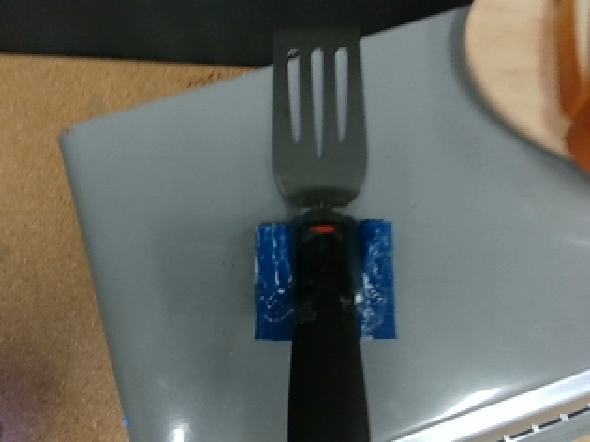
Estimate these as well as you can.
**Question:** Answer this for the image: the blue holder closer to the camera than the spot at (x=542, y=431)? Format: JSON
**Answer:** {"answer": true}

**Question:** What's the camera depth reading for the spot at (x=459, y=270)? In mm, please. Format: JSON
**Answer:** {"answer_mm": 242}

